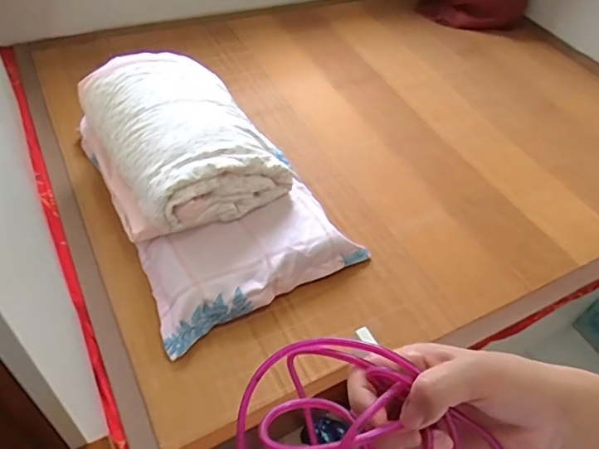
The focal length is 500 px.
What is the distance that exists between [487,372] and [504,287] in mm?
1014

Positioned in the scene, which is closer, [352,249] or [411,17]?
[352,249]

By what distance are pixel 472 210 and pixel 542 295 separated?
287mm

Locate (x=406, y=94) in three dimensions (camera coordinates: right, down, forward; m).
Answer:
(0.380, -0.466, 1.768)

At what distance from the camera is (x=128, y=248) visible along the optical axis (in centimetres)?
117.4

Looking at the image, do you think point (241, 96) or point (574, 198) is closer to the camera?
point (574, 198)

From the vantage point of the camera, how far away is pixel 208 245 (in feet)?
3.526

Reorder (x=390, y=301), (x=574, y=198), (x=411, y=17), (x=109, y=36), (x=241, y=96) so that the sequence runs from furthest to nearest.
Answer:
(x=411, y=17) > (x=109, y=36) > (x=241, y=96) > (x=574, y=198) > (x=390, y=301)

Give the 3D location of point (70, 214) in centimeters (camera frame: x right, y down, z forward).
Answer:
(-56.4, -2.5, 121.9)

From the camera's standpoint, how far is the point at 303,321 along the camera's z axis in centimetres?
108.9

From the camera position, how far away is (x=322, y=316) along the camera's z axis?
1.107m

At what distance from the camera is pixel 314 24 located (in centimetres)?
212.9

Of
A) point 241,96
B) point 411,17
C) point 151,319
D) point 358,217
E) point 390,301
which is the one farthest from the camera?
point 411,17

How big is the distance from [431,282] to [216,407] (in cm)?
56.5

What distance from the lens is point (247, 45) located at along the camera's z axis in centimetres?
187.0

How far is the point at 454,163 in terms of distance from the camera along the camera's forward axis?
4.975 ft

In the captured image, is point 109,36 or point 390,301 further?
point 109,36

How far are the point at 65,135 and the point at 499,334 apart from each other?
1299 millimetres

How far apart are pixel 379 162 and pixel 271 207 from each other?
44.7 cm

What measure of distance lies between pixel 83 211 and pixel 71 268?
0.186 m

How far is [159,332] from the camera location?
1012mm

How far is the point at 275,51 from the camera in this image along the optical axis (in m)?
1.874

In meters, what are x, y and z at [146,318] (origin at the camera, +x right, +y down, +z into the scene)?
(-0.321, 0.197, 1.039)
